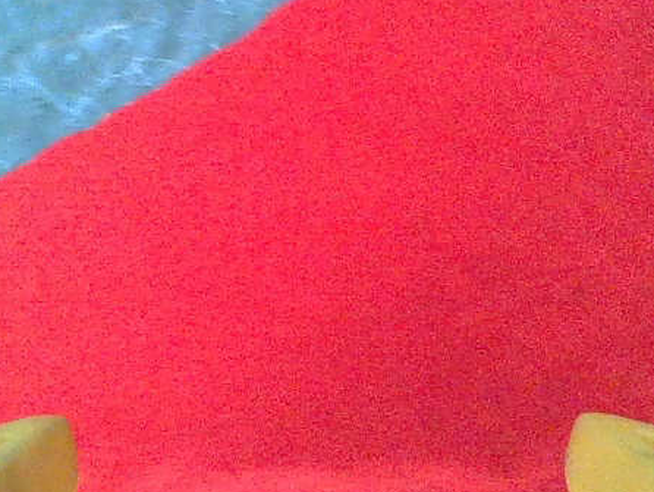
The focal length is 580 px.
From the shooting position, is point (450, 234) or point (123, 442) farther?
point (123, 442)

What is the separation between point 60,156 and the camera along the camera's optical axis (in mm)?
190

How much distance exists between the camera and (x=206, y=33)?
169 mm

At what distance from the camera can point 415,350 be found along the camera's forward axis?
15.5 cm

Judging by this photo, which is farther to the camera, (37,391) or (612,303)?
(37,391)

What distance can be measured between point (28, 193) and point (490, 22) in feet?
0.521

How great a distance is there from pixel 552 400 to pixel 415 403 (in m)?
0.035

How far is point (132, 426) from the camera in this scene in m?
0.189

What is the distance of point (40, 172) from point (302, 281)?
4.02 inches

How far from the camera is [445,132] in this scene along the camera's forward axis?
148mm

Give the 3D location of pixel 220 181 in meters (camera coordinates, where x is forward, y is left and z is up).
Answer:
(0.169, 0.031, 0.019)

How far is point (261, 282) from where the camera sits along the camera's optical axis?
168 mm

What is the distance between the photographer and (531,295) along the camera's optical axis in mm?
145

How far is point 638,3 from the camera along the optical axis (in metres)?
0.133

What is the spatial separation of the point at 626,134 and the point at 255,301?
0.352 feet

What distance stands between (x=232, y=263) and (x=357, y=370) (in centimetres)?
4.8

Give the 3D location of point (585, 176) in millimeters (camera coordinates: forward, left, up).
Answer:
(139, -63, 17)

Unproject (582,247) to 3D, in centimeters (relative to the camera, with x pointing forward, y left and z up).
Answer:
(14.1, -6.3, 0.0)

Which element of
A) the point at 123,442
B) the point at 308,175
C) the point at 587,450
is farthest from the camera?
the point at 123,442

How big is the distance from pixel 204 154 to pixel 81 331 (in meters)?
0.076

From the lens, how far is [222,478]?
0.598 ft

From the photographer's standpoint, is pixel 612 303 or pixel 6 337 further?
pixel 6 337

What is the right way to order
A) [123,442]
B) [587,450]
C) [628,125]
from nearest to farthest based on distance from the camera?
[587,450]
[628,125]
[123,442]
